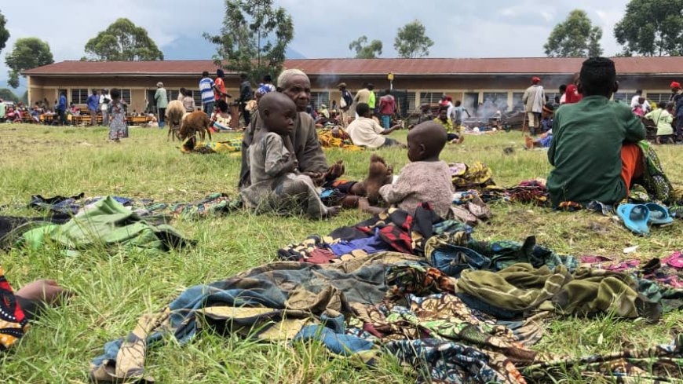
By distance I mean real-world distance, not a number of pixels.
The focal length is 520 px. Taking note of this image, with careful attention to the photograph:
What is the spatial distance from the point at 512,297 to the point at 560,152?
2481 millimetres

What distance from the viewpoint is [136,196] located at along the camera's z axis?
5078mm

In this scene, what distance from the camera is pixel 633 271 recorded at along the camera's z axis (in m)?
2.56

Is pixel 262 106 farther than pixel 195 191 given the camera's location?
No

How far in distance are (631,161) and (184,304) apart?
12.5 feet

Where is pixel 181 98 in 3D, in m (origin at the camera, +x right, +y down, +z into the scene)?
(-4.52, -2.64, 14.63)

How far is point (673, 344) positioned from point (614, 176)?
271 cm

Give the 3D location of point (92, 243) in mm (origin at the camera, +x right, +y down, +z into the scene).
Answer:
(-1310, 268, 2721)

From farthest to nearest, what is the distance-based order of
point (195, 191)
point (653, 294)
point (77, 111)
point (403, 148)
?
point (77, 111) → point (403, 148) → point (195, 191) → point (653, 294)

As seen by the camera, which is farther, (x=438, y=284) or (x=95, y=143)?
(x=95, y=143)

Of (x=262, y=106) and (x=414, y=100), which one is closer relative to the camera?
(x=262, y=106)

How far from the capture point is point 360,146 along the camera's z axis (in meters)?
9.50

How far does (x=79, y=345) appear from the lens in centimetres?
176

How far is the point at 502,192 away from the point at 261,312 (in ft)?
11.4

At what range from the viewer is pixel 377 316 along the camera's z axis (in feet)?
6.72

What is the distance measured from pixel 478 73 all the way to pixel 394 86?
13.3 feet

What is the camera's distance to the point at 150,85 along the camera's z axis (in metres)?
27.1

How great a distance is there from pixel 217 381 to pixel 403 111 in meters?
22.8

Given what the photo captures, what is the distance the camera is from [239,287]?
6.77ft

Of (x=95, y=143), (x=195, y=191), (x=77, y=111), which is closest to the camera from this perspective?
(x=195, y=191)

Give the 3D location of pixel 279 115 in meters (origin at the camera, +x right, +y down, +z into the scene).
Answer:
(-0.48, -0.59, 3.99)

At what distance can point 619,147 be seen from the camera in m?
4.04

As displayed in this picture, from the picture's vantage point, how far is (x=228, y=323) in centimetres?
183
